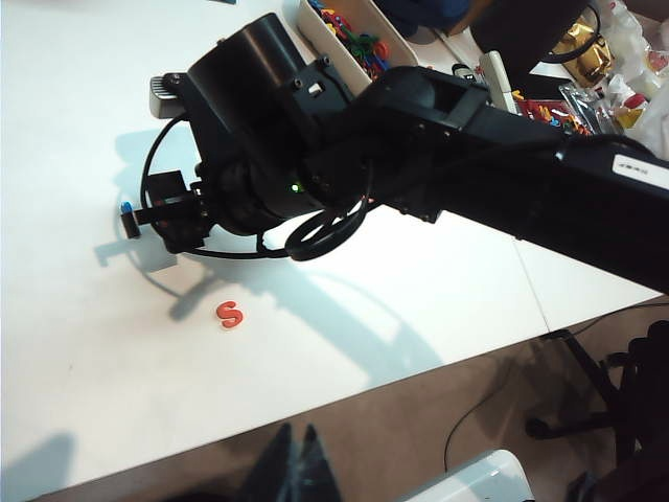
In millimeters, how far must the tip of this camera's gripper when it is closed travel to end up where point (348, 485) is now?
1281

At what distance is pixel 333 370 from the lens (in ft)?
1.540

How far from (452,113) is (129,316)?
0.309 meters

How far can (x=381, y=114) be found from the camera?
21.9 cm

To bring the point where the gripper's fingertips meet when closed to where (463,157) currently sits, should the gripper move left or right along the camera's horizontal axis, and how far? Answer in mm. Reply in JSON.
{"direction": "right", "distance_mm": 64}

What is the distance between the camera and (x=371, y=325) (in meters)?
0.511

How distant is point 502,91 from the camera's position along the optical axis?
715mm

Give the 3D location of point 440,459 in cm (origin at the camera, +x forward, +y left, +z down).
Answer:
(140.7, -28.7, 61.2)

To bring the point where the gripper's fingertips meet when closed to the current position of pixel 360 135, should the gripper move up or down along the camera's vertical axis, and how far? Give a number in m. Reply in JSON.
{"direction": "up", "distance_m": 0.094}

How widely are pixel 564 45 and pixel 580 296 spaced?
514 millimetres

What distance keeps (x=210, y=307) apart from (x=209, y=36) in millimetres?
318

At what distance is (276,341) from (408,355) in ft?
0.508

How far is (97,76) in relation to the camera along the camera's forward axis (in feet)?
1.494

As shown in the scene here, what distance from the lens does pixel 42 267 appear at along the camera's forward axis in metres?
0.375

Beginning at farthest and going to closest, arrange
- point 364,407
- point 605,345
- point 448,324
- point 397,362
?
point 605,345 → point 364,407 → point 448,324 → point 397,362

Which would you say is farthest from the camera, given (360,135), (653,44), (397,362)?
(653,44)

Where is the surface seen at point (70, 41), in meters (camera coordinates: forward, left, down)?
(0.455, 0.261, -0.202)

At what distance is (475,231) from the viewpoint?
65.2 cm

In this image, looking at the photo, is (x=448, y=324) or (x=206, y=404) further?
(x=448, y=324)

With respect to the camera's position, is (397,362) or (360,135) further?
(397,362)

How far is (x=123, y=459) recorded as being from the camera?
35.7cm

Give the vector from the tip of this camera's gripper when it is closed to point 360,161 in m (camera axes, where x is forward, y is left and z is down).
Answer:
(0.143, -0.018, -0.083)

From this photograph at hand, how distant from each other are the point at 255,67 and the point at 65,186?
0.250m

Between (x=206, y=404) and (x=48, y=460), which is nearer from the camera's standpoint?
(x=48, y=460)

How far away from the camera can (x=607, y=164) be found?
0.678ft

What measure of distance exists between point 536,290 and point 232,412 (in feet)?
1.514

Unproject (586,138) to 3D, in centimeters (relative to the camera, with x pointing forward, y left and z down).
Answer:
(21.8, -11.1, -5.2)
